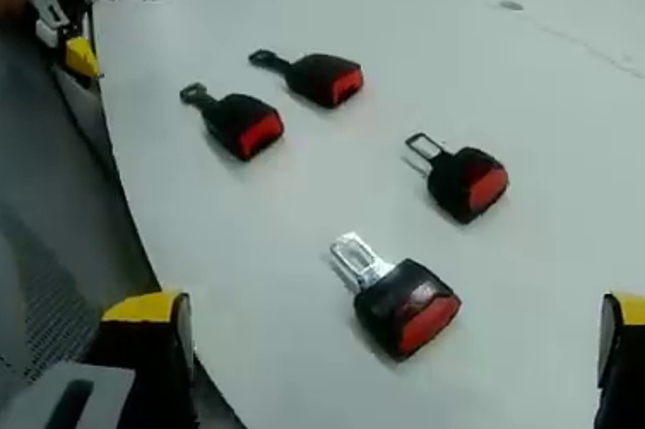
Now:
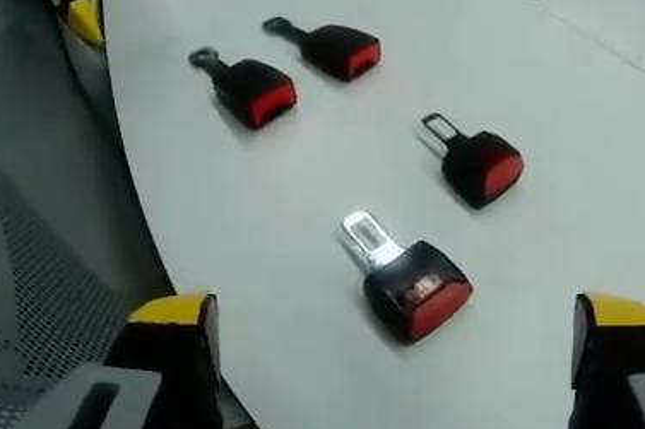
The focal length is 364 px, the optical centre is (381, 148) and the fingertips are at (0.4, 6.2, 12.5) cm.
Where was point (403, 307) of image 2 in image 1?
[392, 324]
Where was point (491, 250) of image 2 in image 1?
[481, 262]
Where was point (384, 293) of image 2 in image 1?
[373, 311]
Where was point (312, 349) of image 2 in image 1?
[308, 370]
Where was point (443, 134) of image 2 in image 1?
[428, 153]
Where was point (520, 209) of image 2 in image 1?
[509, 220]
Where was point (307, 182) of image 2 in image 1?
[296, 209]
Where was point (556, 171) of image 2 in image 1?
[545, 180]
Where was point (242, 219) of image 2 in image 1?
[236, 249]
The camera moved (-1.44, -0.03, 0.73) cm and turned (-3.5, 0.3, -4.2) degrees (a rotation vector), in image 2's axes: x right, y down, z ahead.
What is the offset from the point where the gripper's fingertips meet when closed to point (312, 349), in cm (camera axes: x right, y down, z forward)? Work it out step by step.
In image 1: (308, 370)
Lens distortion: too large to triangulate
Depth by eye ~ 19.1 cm
Right of the camera ~ -4.1 cm
Down from the camera ~ 12.0 cm
Offset = (right, down, depth) - fingertips = (-4.1, 12.0, 19.1) - (0.4, 6.2, 12.5) = (-4.5, 5.8, 6.6) cm
Between the fingers? no
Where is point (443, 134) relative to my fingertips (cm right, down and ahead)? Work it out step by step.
In image 1: (428, 153)
Lens distortion: small
With the camera's turn undone = (428, 153) rotated by (3.5, -0.3, 4.2) degrees = (426, 134)
Parallax in x = 426 - 443 = -17 px
Pixels from centre = 426 - 381 = 45 px
Depth = (focal length * move right - pixels from centre * move ahead) / parallax = (364 * (-1.44) - 45 * 0.73) / (-17) = (-524.16 - 32.85) / (-17) = -557.01 / (-17) = 32.8 cm
Right of the camera = (x - centre x) * depth / focal length = (443 - 381) * 32.8 / 364 = 5.6 cm
Down from the camera = (y - centre y) * depth / focal length = (134 - 148) * 32.8 / 364 = -1.3 cm
Offset = (right, down, depth) - fingertips = (5.6, -1.3, 32.8) - (0.4, 6.2, 12.5) = (5.2, -7.5, 20.3) cm
Between the fingers? no
